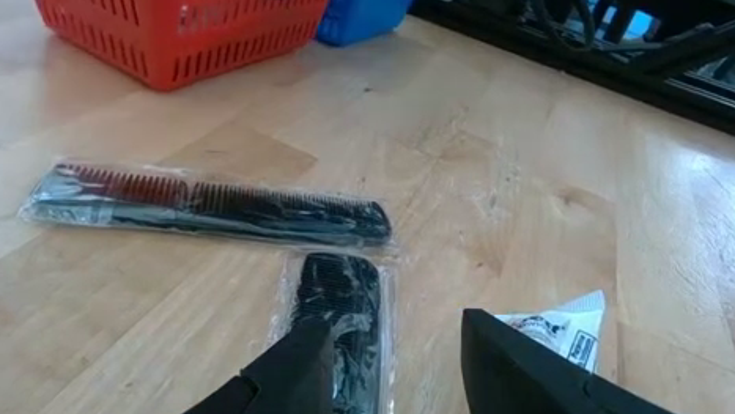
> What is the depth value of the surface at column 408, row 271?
I'd estimate 18.9 cm.
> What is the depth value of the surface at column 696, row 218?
I'd estimate 28.7 cm.
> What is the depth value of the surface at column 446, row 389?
I'd estimate 15.0 cm.
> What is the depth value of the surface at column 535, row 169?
I'd estimate 28.6 cm.
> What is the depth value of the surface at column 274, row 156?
I'd estimate 23.0 cm.
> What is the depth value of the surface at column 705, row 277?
I'd estimate 23.8 cm.
